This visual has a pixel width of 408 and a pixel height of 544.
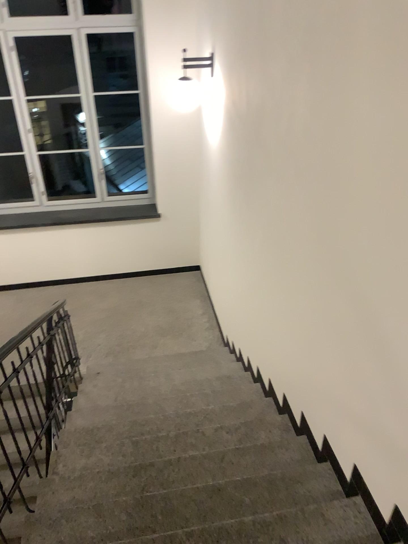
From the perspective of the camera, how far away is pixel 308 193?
2.33 meters

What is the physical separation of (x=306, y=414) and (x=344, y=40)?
6.59 feet

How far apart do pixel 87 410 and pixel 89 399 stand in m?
0.24

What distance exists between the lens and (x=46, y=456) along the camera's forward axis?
2.68 metres

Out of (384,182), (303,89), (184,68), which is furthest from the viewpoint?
(184,68)

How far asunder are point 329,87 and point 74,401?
3.03 meters

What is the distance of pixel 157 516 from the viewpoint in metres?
2.14

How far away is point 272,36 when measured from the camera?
8.43 ft

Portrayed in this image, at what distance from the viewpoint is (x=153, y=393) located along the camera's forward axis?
12.4 ft

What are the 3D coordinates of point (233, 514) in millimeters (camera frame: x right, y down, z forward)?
(143, 1159, 2113)

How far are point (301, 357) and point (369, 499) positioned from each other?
87 cm

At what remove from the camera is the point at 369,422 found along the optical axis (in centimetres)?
191

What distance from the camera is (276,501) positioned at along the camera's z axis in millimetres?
2148

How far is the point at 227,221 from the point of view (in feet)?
14.0

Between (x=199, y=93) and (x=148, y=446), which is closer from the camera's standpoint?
(x=148, y=446)

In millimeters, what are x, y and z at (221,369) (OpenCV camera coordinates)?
(167, 969, 4227)

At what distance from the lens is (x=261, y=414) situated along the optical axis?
3143 millimetres

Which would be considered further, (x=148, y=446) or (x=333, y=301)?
(x=148, y=446)

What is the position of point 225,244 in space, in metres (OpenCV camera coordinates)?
(0.22, -0.21, 4.47)

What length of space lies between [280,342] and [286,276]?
519mm

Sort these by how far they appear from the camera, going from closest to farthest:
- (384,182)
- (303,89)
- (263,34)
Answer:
(384,182), (303,89), (263,34)

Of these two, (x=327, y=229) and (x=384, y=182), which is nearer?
(x=384, y=182)

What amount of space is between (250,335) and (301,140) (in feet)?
6.46
